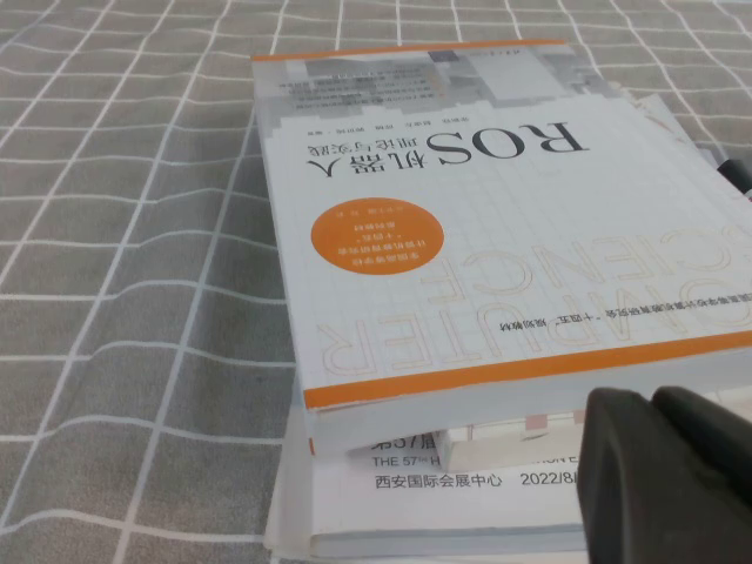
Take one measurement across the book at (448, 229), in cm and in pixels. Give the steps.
Actual size ≈ 19.7 cm
Opposite edges: (280, 257), (731, 183)
Size in the image = √((731 − 280)² + (257 − 183)²) = 457 px
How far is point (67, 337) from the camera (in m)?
0.306
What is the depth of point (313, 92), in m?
0.368
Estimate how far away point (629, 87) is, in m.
0.495
